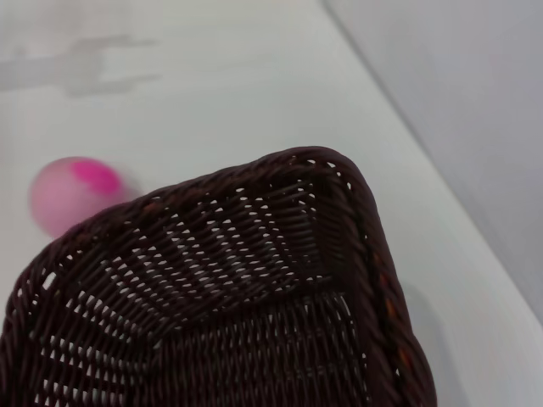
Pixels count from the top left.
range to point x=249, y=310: 35 cm
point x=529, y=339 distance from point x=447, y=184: 13 cm
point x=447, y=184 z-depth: 42 cm
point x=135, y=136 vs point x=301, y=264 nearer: point x=301, y=264
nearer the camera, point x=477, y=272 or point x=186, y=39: point x=477, y=272
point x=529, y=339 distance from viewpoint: 34 cm
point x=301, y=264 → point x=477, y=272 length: 13 cm
